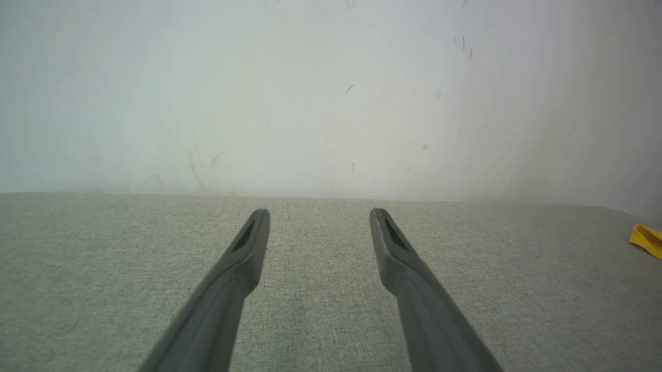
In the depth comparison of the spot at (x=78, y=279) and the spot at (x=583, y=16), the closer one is the spot at (x=78, y=279).
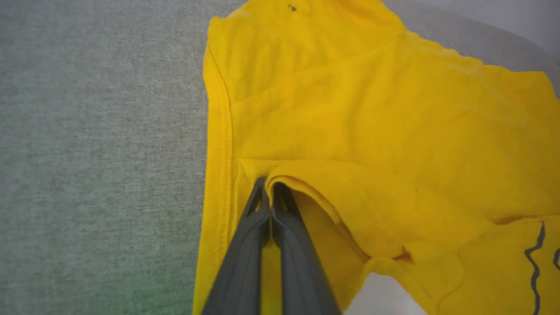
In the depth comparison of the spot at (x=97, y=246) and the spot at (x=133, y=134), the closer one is the spot at (x=97, y=246).
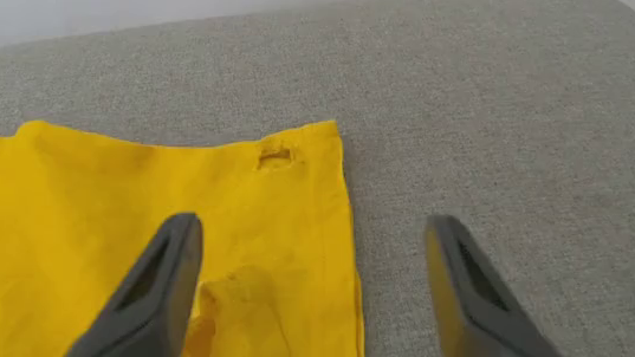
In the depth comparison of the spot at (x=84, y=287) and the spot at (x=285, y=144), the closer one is the spot at (x=84, y=287).
